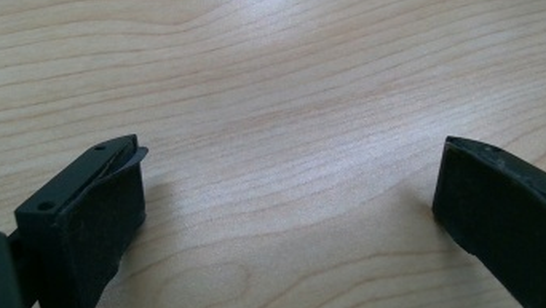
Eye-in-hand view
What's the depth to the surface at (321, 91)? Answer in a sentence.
The surface at (321, 91) has a depth from the camera of 4.7 in.
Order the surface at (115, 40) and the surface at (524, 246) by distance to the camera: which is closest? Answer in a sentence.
Of the surface at (115, 40) and the surface at (524, 246), the lower depth value goes to the surface at (524, 246).
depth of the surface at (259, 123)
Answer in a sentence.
The distance from the camera to the surface at (259, 123) comes out to 4.5 in.
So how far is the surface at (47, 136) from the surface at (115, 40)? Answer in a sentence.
The real-world distance between the surface at (47, 136) and the surface at (115, 40) is approximately 1.7 in.
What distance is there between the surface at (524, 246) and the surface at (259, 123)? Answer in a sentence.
In the real scene, the surface at (524, 246) and the surface at (259, 123) are separated by 2.9 in, point to point.
